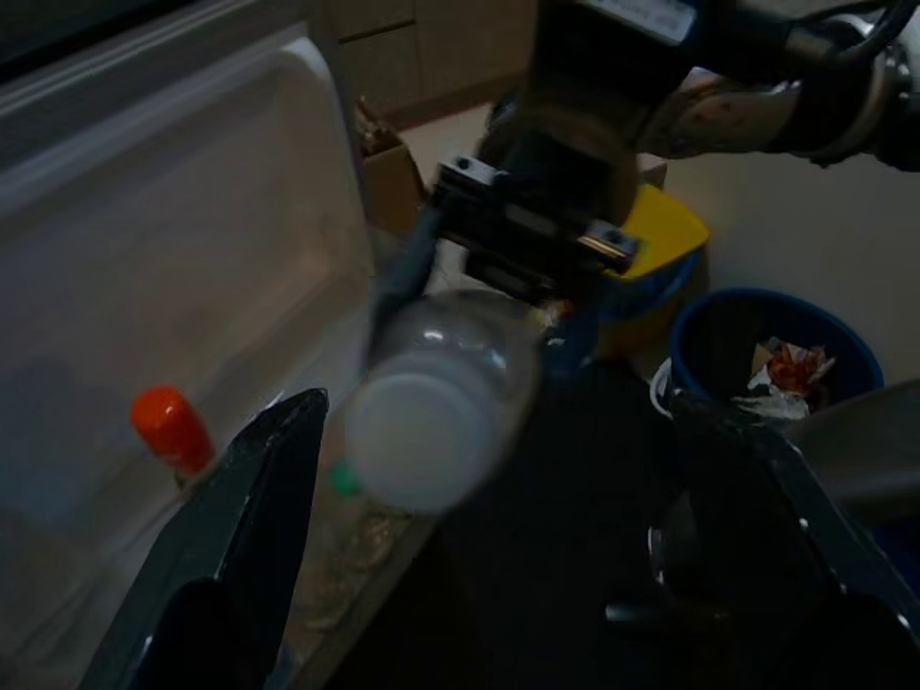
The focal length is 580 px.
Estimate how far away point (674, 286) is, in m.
1.091
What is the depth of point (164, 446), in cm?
29.6
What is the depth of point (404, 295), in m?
0.208
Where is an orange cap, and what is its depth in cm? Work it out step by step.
Location: (167, 423)
Endpoints: (150, 448), (197, 413)
Span in the image = √((197 − 150)² + (448 − 413)²) = 59 px
True span ≈ 2.8 cm
Distance = focal length × true span ÷ span in the image = 580 × 2.8 ÷ 59 = 27.5 cm
